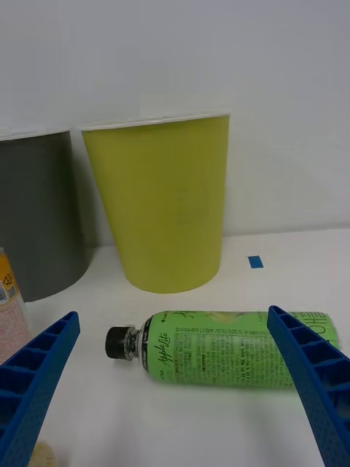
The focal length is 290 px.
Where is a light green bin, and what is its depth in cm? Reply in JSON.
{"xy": [166, 208], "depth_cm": 34.5}
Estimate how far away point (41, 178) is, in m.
0.37
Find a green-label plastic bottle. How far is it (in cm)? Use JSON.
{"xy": [233, 348], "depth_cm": 23.7}
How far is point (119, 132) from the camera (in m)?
0.30
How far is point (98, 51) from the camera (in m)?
0.42
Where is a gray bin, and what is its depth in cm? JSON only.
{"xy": [37, 212], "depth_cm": 37.9}
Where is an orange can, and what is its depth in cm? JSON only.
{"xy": [11, 310], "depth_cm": 27.2}
